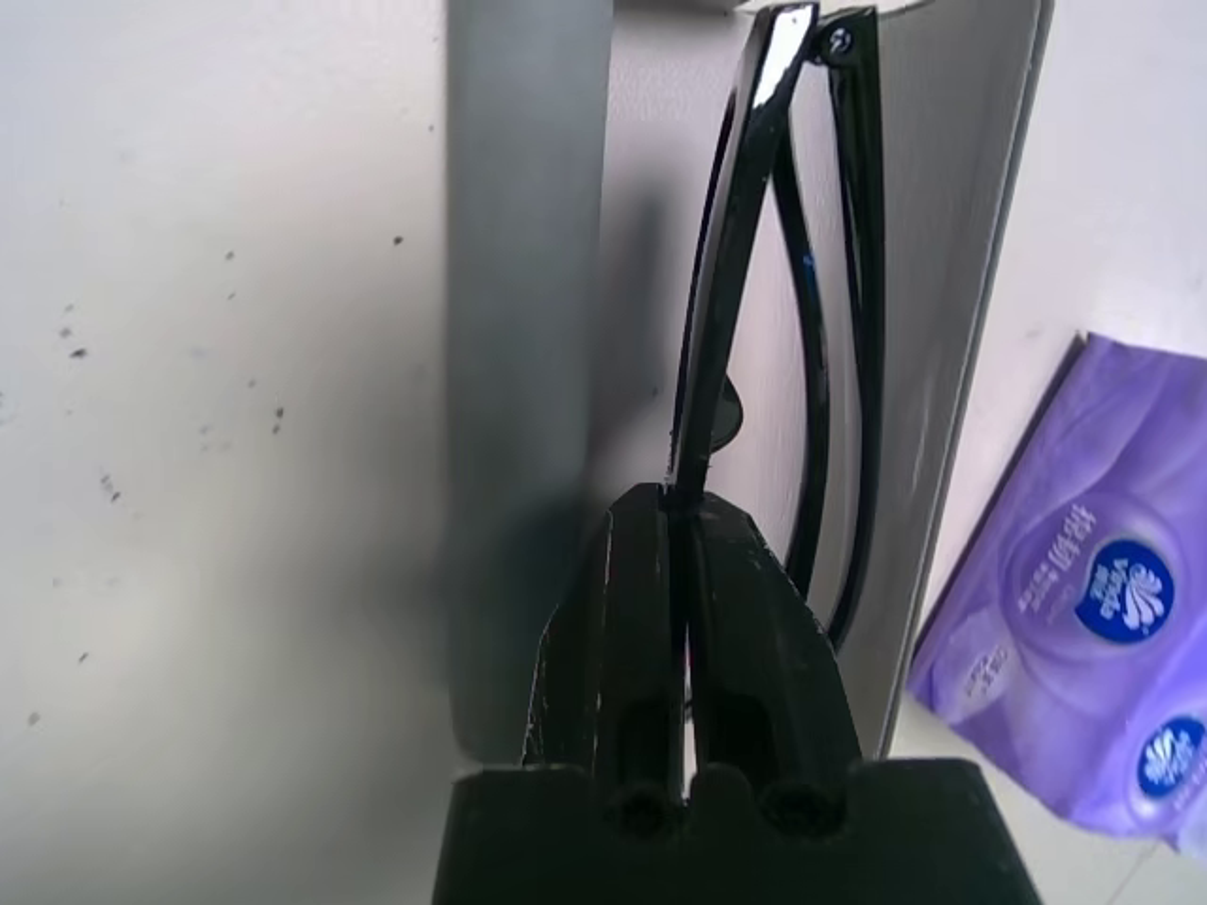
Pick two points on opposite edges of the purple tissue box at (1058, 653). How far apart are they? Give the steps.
Physical size ≈ 11.6 cm
Opposite edges: (1058, 389), (1058, 811)
Size in the image = 811 − 389 = 422 px
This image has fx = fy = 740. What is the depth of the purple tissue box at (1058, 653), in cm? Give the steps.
Depth = focal length × physical size / size in the image = 740 × 11.6 / 422 = 20.3 cm
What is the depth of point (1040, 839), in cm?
31.5
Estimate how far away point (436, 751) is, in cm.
18.1
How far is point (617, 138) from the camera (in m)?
0.146
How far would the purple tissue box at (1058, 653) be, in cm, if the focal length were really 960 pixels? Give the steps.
Depth = focal length × physical size / size in the image = 960 × 11.6 / 422 = 26.4 cm
